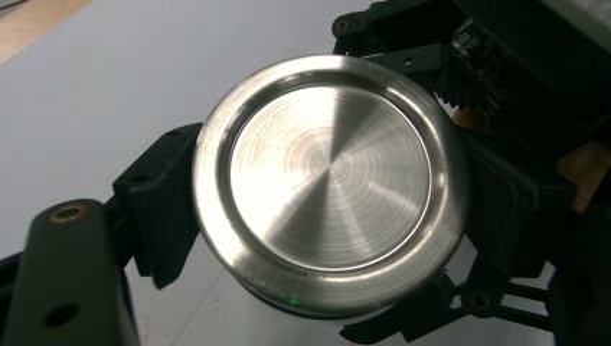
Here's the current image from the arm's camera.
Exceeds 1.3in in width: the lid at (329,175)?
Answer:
Yes
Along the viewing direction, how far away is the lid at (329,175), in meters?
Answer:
Maybe 0.083m.
